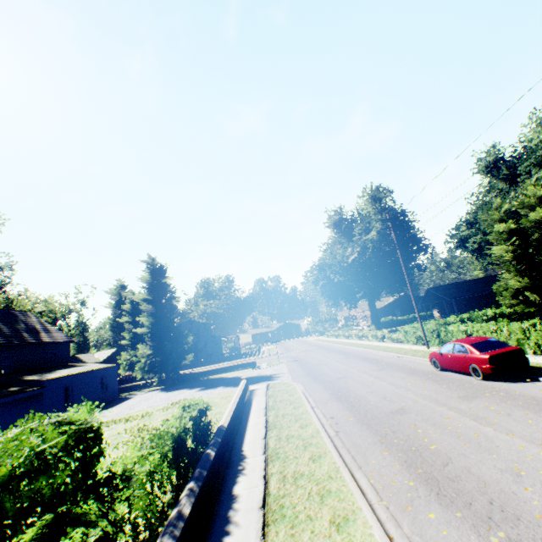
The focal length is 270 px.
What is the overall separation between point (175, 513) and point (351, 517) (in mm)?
3291

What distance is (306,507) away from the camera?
5.66 meters

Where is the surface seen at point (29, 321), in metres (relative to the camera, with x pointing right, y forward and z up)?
(-26.26, 29.44, -5.47)

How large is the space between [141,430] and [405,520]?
1362 centimetres

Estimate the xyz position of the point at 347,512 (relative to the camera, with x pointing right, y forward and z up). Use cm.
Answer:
(149, 529, -472)

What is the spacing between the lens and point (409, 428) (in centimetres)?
860

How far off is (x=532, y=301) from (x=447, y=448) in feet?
87.3

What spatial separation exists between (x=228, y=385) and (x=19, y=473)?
20.0 metres

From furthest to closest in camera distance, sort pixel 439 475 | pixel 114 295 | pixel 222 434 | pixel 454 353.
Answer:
1. pixel 114 295
2. pixel 454 353
3. pixel 222 434
4. pixel 439 475

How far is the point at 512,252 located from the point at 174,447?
33.2 m

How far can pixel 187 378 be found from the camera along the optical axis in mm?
33125

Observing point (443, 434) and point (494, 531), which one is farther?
point (443, 434)

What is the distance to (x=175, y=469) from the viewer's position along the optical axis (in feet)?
21.8

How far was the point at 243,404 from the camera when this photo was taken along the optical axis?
15406 millimetres

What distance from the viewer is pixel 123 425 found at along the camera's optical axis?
53.5 feet

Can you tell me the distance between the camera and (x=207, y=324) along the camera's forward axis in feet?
214

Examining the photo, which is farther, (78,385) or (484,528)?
(78,385)

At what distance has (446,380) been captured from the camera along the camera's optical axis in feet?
42.4

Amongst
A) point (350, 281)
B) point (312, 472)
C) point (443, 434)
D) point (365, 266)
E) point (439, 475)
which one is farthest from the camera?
point (350, 281)

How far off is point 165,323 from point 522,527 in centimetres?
3251

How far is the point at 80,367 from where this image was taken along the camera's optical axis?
27297 mm

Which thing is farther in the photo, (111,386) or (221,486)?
(111,386)

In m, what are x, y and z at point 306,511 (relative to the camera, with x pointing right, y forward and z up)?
(0.74, 5.55, -4.92)
